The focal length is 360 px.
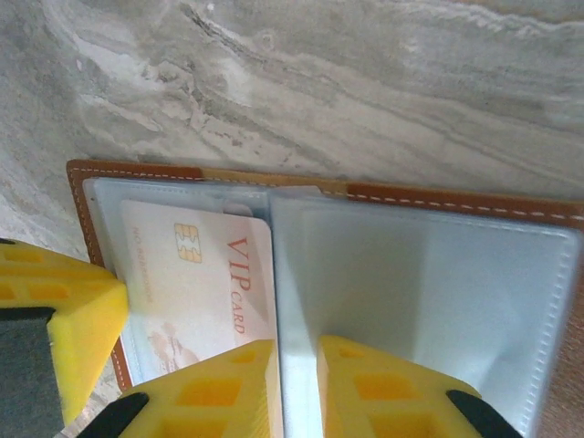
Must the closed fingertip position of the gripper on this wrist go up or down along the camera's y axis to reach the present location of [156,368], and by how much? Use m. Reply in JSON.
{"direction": "down", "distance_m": 0.022}

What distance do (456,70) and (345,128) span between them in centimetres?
2.5

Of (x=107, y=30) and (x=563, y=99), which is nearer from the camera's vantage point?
(x=563, y=99)

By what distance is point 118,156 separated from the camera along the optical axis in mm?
117

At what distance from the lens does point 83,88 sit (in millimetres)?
113

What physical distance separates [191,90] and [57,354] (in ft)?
0.252

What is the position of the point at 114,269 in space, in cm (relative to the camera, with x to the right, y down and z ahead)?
(-6.4, 1.8, 12.7)

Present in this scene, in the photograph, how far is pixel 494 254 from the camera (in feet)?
0.237

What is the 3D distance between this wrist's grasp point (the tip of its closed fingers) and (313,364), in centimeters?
1.0

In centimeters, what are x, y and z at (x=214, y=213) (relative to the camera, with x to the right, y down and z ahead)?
(-2.1, -0.2, 9.7)

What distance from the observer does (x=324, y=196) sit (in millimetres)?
85

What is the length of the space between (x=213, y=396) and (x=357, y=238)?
4.6cm

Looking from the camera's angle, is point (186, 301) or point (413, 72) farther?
point (186, 301)

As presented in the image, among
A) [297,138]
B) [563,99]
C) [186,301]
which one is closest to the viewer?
[563,99]

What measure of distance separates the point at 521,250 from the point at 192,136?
0.085 meters

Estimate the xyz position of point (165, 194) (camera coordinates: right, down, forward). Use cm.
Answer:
(-3.7, -0.7, 10.4)

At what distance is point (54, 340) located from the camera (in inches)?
3.51

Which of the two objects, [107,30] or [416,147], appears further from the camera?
[107,30]

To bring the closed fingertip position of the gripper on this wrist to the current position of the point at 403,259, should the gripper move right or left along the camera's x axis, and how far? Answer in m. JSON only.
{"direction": "right", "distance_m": 0.024}

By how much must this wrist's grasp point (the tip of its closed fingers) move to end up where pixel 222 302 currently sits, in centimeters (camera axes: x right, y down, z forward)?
(-2.2, -1.1, 1.3)

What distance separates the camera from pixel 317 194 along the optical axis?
86mm

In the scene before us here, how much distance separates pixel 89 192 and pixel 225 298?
6.0 centimetres

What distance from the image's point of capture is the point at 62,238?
0.149 meters

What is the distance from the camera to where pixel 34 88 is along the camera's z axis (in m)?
0.123

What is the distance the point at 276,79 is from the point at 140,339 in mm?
107

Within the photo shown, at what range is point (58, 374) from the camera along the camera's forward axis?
9.2cm

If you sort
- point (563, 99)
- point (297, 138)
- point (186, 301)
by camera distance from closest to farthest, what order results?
point (563, 99)
point (297, 138)
point (186, 301)
